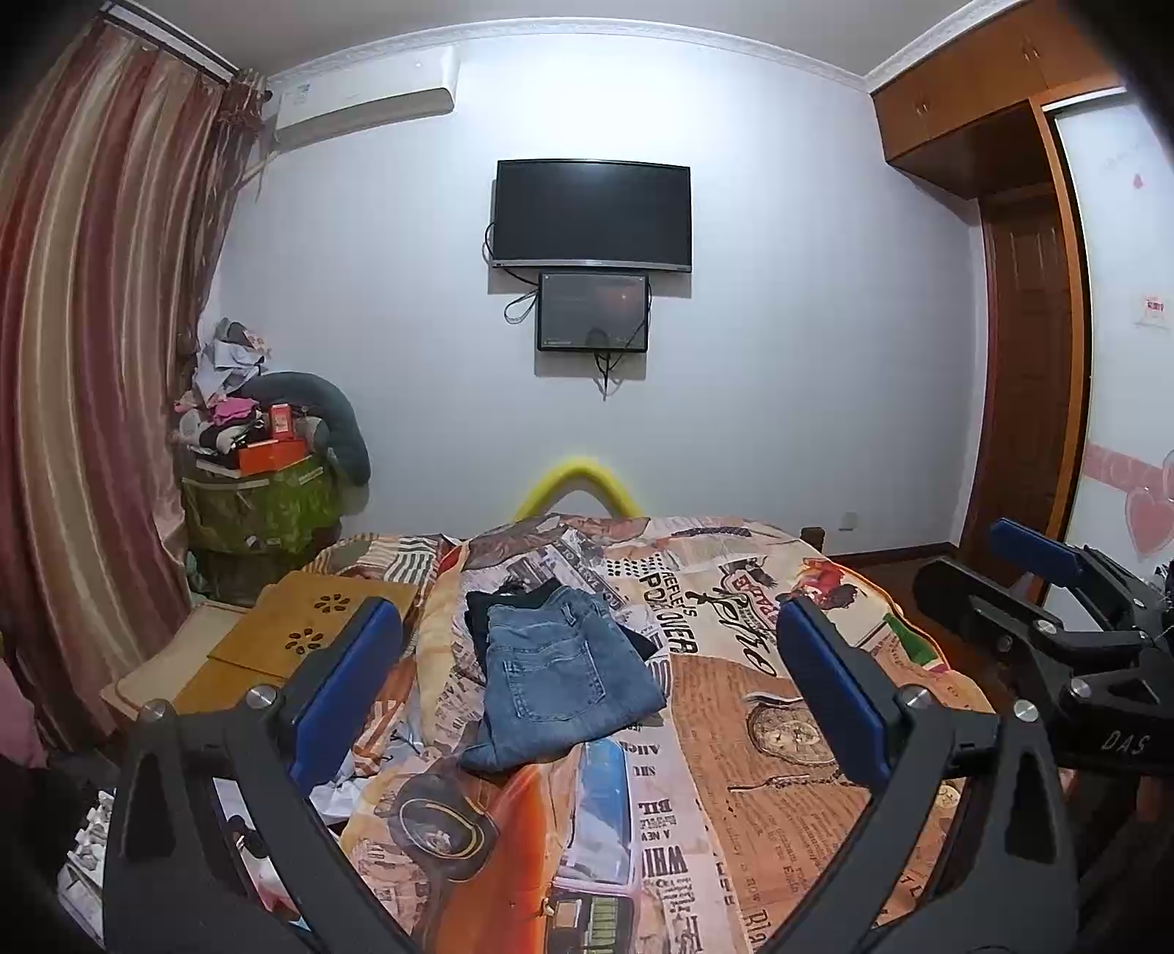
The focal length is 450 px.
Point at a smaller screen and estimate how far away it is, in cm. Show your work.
Pixel: (593, 312)
Edge pixels: (536, 312), (649, 316)
Apparent size = √((649 - 536)² + (316 - 312)²) = 113 px
Real size ≈ 40.6 cm
Depth = focal length × real size / apparent size = 450 × 40.6 / 113 = 161.7 cm
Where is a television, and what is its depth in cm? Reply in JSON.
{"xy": [591, 213], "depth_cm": 144.7}
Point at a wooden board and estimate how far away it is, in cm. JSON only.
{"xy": [316, 624], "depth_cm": 69.3}
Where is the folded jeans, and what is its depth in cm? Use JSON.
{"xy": [569, 679], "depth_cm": 52.0}
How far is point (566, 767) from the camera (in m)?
0.382
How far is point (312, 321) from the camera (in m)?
1.523
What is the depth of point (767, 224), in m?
1.529
